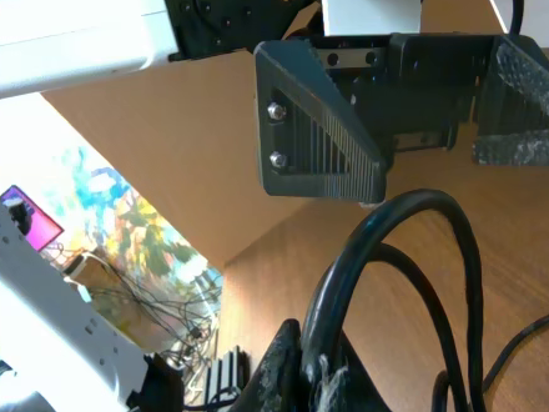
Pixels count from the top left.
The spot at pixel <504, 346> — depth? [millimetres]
Approx. 339 millimetres
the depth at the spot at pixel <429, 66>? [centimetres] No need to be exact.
Approx. 19 centimetres
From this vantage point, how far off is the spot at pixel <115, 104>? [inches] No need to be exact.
Approx. 31 inches
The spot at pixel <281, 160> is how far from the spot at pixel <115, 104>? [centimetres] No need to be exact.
Approx. 70 centimetres
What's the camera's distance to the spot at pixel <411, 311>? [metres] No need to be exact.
Approx. 0.45 metres
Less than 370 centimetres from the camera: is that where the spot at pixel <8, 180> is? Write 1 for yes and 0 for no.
1
